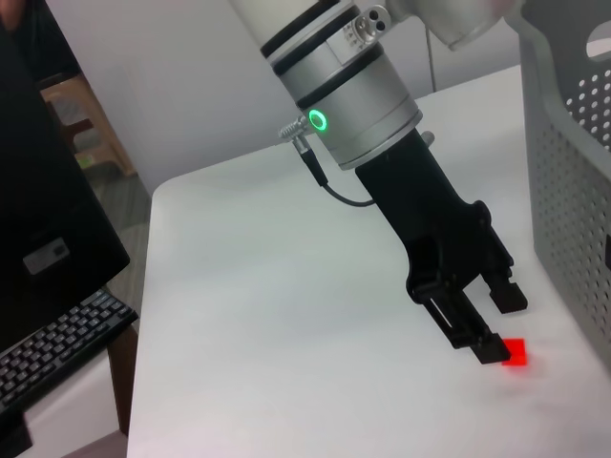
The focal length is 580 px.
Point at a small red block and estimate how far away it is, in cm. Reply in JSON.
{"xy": [516, 353], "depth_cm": 37.5}
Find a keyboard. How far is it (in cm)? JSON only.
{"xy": [58, 353], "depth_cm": 77.9}
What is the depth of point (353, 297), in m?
0.46
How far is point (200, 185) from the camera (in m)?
0.67
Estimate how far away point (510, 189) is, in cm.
51.4
